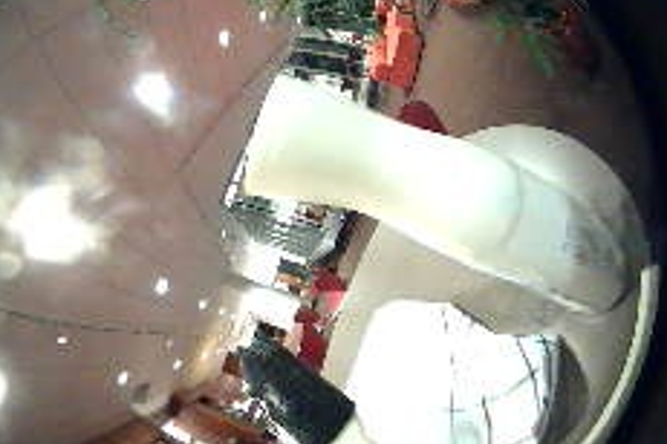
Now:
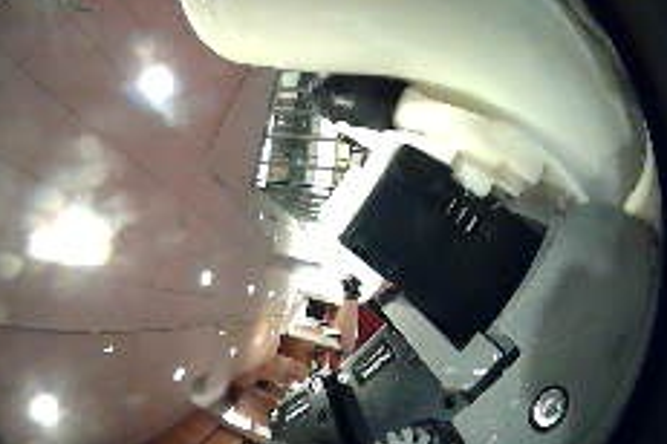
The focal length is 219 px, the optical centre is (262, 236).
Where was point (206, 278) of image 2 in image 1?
[163, 286]
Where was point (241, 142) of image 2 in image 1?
[217, 161]
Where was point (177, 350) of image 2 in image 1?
[125, 353]
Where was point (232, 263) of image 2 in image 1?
[189, 276]
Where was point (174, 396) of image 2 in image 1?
[115, 400]
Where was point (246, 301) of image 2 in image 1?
[197, 316]
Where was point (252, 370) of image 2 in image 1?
[195, 385]
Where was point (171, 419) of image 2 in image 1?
[108, 425]
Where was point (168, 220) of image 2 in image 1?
[137, 224]
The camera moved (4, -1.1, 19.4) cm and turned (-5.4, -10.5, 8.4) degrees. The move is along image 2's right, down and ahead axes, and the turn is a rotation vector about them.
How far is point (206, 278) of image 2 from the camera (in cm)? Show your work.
Same point in image 1: (163, 286)
Lens distortion: small
With the camera's turn undone = (163, 286) rotated by (5.4, 10.5, -8.4) degrees = (215, 272)
Shift in x = 215 − 206 = 9 px, too small to triangulate
Depth by eye ≈ 354.2 cm
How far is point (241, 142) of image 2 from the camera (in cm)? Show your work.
Same point in image 1: (217, 161)
Lens distortion: small
With the camera's turn undone = (217, 161) rotated by (5.4, 10.5, -8.4) degrees = (245, 144)
Shift in x = 245 − 241 = 4 px, too small to triangulate
Depth by eye ≈ 366.5 cm
